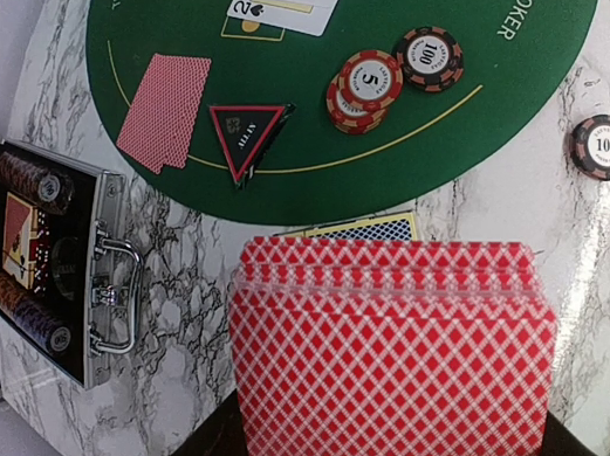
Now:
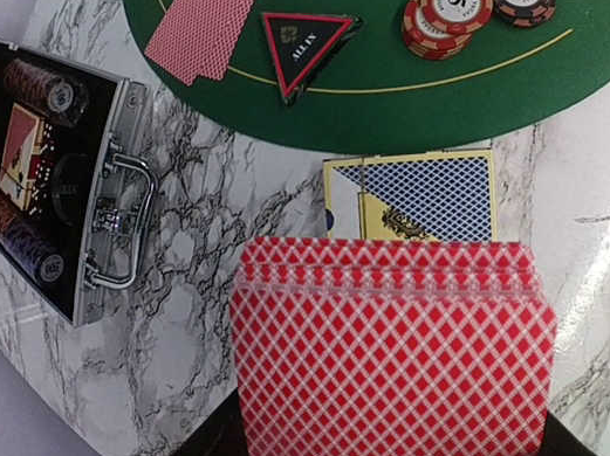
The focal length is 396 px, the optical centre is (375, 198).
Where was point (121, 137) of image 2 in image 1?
[106, 224]
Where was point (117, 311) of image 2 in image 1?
[122, 372]
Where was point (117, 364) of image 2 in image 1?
[128, 418]
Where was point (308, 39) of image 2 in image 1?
[249, 128]
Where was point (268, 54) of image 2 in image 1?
[219, 143]
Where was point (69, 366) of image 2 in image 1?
[85, 424]
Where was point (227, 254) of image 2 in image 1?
[208, 317]
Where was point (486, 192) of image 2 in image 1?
hidden
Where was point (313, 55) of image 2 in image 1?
[255, 142]
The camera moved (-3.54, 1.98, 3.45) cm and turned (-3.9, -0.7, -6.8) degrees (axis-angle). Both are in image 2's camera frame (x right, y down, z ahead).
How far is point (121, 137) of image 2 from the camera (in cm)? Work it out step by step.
Same point in image 1: (106, 224)
Lens distortion: too large to triangulate
Estimated depth ≈ 24.3 cm
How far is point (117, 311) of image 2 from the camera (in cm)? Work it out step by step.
Same point in image 1: (122, 372)
Lens distortion: too large to triangulate
Estimated depth ≈ 27.4 cm
